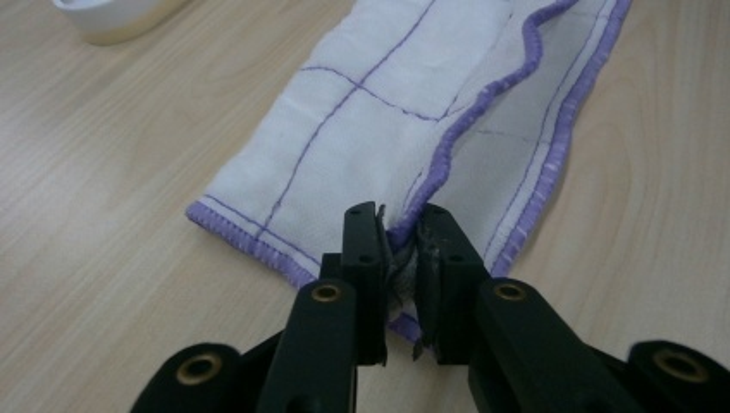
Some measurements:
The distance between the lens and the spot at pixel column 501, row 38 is 18.4 cm.
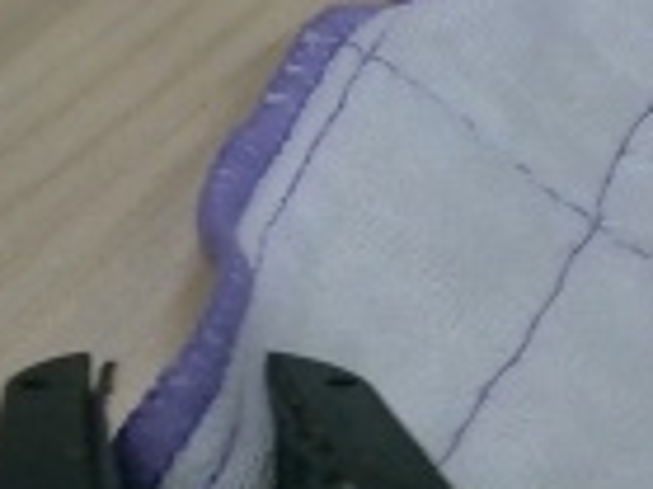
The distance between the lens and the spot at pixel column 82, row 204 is 13.3 cm.
